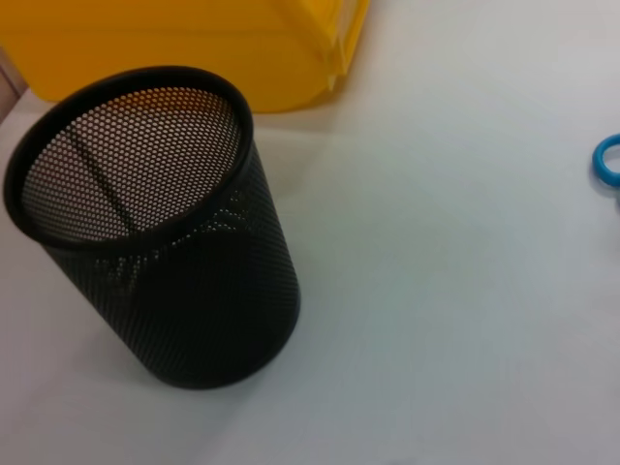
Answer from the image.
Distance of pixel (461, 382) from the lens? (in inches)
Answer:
9.1in.
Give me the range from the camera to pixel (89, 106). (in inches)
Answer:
8.6in.
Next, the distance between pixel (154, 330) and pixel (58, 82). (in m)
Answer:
0.229m.
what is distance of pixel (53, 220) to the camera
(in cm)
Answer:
20.9cm.
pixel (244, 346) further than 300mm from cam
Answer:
Nope.
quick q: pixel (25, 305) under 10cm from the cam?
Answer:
Nope.
